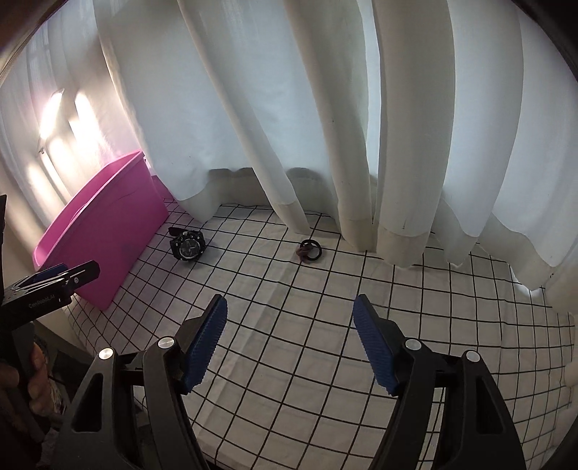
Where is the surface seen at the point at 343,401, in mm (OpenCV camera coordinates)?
(61, 176, 204)

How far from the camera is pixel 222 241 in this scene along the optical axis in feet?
1.334

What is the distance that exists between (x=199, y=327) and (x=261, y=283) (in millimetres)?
246

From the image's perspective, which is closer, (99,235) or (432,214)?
(432,214)

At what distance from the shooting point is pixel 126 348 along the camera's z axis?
0.282 m

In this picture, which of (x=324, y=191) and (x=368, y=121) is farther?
(x=324, y=191)

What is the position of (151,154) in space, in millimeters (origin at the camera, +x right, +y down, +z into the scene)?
(-265, -175, 338)

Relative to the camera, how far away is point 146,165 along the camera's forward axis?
40.0cm

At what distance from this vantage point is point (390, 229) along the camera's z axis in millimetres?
261

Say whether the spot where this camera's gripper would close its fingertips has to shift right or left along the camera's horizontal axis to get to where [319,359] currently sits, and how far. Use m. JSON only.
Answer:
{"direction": "right", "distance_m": 0.034}

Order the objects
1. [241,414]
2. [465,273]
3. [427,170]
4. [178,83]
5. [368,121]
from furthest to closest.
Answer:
[178,83]
[465,273]
[368,121]
[241,414]
[427,170]

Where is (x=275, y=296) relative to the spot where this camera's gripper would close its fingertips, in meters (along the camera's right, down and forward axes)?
(-0.021, 0.035, 0.182)

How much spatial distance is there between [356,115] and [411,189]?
9.7 centimetres

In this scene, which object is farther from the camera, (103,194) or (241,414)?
(103,194)

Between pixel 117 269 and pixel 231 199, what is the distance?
0.303 meters

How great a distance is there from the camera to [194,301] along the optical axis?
0.330 metres

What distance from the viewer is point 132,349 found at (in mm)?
281

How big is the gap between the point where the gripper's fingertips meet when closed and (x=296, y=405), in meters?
0.168

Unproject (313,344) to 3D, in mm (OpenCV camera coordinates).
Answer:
(29, 122, 258)

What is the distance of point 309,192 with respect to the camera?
39.2cm

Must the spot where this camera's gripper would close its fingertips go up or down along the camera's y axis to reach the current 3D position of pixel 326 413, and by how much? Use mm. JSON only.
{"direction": "down", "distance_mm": 152}

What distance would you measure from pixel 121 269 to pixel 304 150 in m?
0.440

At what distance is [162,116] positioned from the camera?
11.86 inches

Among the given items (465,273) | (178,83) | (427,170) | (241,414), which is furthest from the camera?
(178,83)

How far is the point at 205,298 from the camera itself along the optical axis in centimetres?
33.0

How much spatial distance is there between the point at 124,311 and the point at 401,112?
0.525 metres

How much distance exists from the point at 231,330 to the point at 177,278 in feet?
0.524
